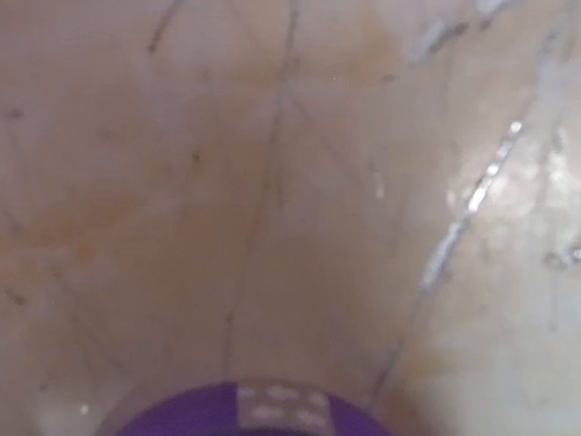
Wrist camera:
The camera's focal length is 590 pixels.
Operator: Kindly provide the distance between the spot at pixel x=465, y=313 and the spot at pixel x=160, y=414. Measure in centimeters. Round it.
Robot: distance from the spot at pixel x=465, y=313 to the spot at pixel x=160, y=414 is roughly 4 cm
Operator: Distance of the spot at pixel x=359, y=380 from the lens, in centimeters? Round it.
Robot: The distance from the camera to the spot at pixel x=359, y=380 is 8 cm.
Operator: Based on this photo, what's the distance between the spot at pixel x=476, y=138 and the spot at pixel x=87, y=319, in centimeters? Round it.
Robot: The straight-line distance between the spot at pixel x=476, y=138 and the spot at pixel x=87, y=319 is 5 cm.
Operator: What is the distance between the camera and the spot at pixel x=476, y=138, in centimeters? Round it.
Robot: Relative to the camera, the spot at pixel x=476, y=138 sits at a depth of 7 cm.
Operator: Tell me the distance between the spot at pixel x=359, y=380 and the spot at pixel x=11, y=121. Measure in centimeters. Round it.
Robot: The Euclidean distance from the spot at pixel x=359, y=380 to the spot at pixel x=11, y=121 measures 5 cm.
Operator: Can you tell how far the spot at pixel x=87, y=319 is from the camera, in centimeters? Round it.
Robot: The z-distance from the camera to the spot at pixel x=87, y=319 is 7 cm.
